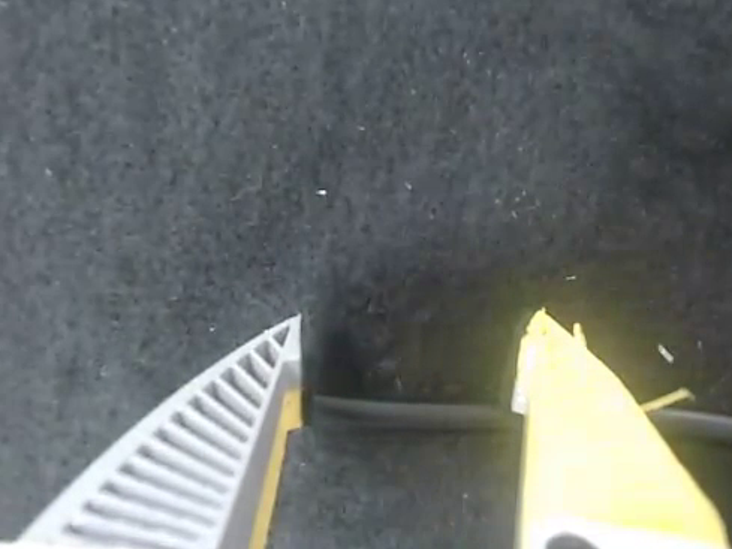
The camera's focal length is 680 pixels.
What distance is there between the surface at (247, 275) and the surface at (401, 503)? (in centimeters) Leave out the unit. 5.1
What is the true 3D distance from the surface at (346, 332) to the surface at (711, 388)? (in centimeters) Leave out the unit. 6.5
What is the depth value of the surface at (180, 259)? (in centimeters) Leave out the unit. 13.0
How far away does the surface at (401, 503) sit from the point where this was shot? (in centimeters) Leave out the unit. 12.9
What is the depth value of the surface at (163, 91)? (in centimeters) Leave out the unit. 12.7
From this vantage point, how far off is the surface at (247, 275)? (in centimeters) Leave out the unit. 12.9
